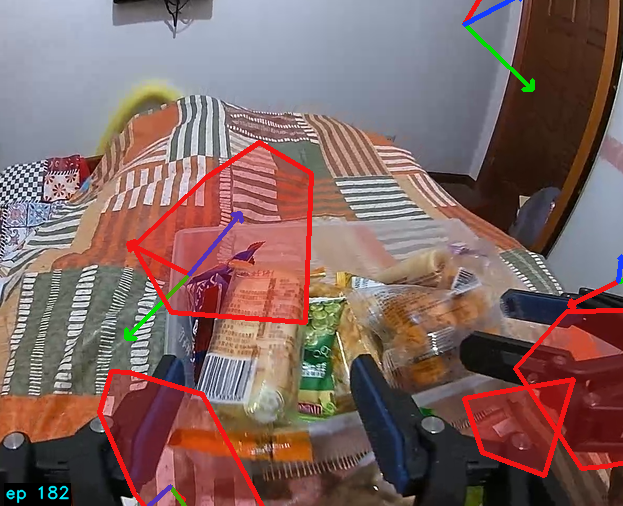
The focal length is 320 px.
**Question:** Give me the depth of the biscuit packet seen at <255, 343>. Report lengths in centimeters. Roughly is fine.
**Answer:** 12 centimetres

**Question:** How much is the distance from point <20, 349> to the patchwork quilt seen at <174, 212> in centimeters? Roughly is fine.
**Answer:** 26 centimetres

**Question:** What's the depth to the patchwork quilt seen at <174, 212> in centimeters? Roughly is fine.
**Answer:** 39 centimetres

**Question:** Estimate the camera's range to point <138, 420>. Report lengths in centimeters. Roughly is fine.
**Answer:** 7 centimetres

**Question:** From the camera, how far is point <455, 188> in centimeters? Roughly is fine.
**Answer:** 214 centimetres

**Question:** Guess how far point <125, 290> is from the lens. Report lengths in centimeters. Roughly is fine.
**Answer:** 23 centimetres

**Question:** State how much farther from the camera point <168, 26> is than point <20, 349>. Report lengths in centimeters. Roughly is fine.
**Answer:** 82 centimetres

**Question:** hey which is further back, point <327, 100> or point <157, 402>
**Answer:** point <327, 100>

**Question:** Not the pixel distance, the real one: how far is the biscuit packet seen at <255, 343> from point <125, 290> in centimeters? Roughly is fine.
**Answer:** 17 centimetres

